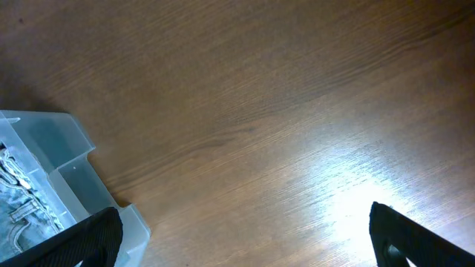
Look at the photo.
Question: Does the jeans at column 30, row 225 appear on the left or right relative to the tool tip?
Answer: Left

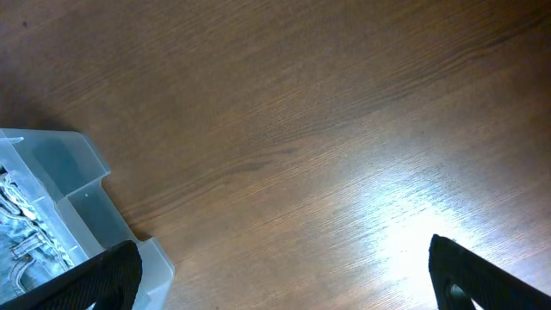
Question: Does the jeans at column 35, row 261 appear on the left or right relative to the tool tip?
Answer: Left

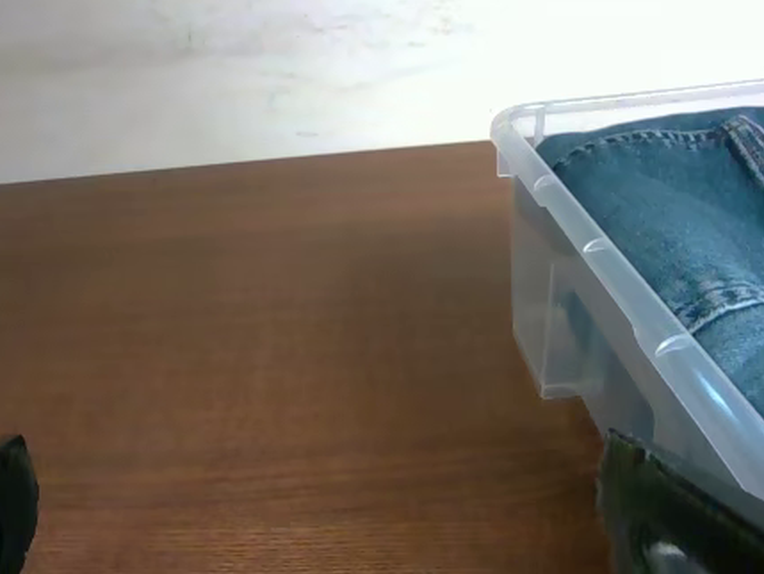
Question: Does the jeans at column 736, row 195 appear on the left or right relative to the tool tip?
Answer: Right

